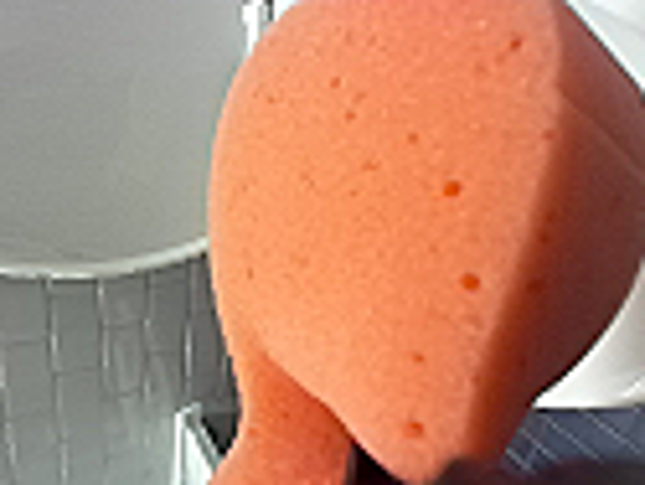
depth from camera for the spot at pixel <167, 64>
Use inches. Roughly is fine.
18 inches from the camera.

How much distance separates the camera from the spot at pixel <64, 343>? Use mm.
That's 762 millimetres.

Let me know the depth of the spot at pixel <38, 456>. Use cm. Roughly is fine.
82 centimetres or so.

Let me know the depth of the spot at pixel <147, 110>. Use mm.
Roughly 469 millimetres.

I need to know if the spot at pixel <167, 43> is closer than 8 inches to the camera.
nope

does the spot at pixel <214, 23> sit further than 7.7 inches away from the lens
yep

